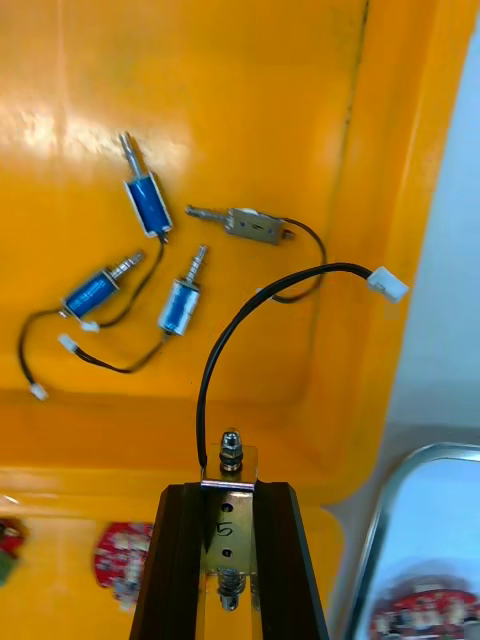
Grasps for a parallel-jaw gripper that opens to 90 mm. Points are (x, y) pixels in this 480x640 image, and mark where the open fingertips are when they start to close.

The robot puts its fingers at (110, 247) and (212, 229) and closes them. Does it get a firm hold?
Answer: No

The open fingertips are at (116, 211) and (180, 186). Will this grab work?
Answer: Yes

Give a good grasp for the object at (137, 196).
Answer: [[134, 239], [179, 182]]

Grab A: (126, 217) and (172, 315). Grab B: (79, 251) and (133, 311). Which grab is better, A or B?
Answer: B

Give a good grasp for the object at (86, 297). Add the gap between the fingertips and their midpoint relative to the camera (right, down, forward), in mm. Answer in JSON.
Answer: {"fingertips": [[84, 257], [127, 307]], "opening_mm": 37, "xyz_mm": [-71, -15, 223]}

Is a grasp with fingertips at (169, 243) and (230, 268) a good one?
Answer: No

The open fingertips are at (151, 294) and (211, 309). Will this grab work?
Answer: Yes

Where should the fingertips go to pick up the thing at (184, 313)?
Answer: [[149, 292], [209, 316]]

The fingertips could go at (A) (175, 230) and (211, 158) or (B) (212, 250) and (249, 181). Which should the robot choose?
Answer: B

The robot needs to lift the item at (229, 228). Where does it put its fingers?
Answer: [[224, 252], [242, 185]]

